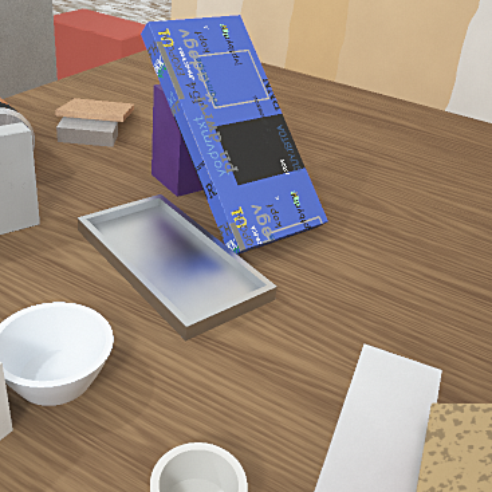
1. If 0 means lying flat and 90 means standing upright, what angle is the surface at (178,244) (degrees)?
0°
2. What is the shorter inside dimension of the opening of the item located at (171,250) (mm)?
75 mm
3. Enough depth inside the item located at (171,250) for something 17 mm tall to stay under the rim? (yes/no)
no
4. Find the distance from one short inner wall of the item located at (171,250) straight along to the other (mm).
154 mm
